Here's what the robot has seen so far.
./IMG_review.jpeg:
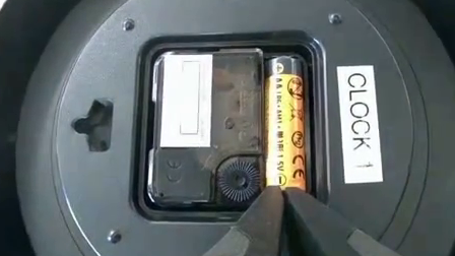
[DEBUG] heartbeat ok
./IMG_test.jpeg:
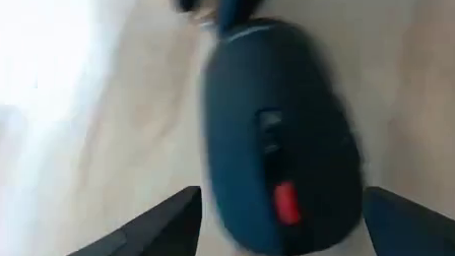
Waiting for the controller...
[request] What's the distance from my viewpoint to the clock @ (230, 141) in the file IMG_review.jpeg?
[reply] 11 centimeters
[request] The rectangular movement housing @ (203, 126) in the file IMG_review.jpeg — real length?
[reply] 5 centimeters
